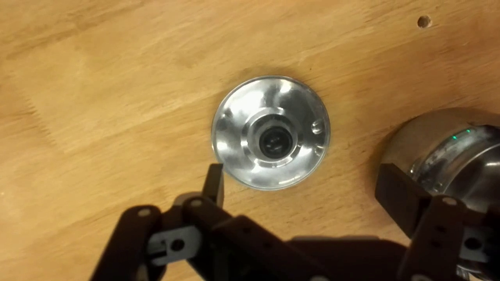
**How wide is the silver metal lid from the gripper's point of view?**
Approx. 9.4cm

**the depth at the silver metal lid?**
Approx. 21.0cm

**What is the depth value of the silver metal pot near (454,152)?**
Approx. 18.0cm

